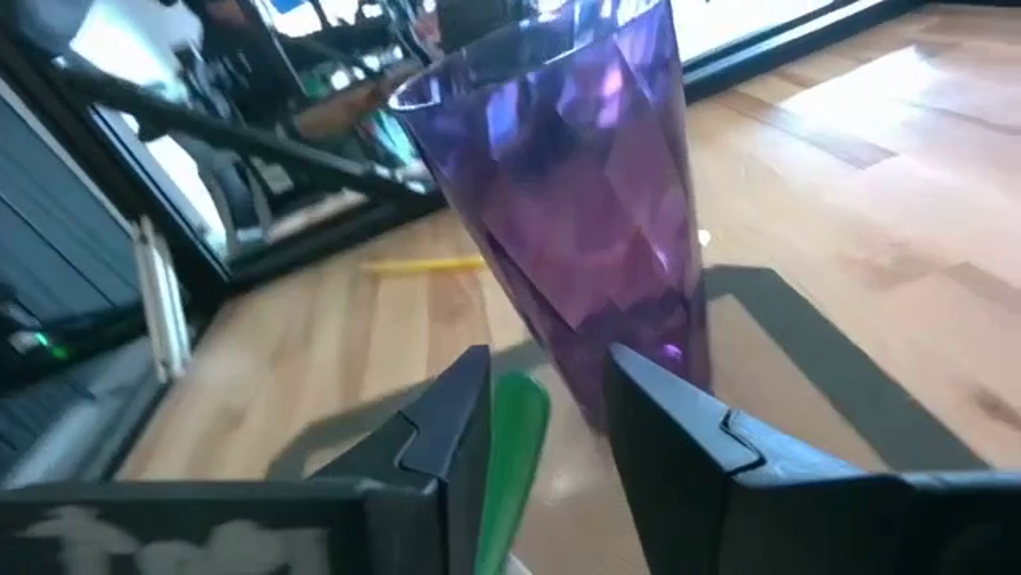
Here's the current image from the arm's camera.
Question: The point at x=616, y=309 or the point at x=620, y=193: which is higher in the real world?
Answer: The point at x=620, y=193.

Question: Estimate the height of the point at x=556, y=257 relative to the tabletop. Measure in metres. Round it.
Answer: About 0.10m.

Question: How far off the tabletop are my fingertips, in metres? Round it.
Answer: About 0.11m.

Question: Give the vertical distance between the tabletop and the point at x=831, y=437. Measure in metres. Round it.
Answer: About 0.00m.

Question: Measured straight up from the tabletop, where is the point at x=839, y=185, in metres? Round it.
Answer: About 0.00m.

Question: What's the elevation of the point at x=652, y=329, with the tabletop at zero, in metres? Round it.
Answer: About 0.06m.

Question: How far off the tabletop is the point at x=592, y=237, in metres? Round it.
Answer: About 0.11m.

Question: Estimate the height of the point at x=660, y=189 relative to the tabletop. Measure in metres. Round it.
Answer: About 0.11m.

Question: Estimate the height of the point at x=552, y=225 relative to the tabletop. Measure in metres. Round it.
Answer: About 0.11m.

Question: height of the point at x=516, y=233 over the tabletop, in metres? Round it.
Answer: About 0.11m.

